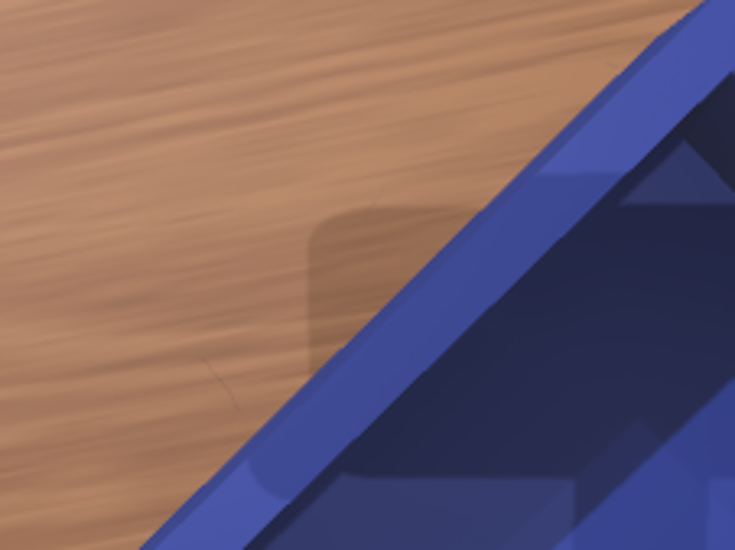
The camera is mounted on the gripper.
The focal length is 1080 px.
Along the camera's viewing axis, the point at 531,213 is 13.0 cm out.
Looking through the camera, the point at 131,122 is about 17.3 cm away.
A string stretched from the point at 531,213 to the point at 632,252 would measure 4.5 cm.
The distance of the point at 258,362 from the point at 577,8 is about 7.5 cm.
In the real scene, the point at 131,122 and the point at 616,379 are separated by 8.7 cm, point to point.
The point at 632,252 lies at roughly 16.8 cm from the camera.
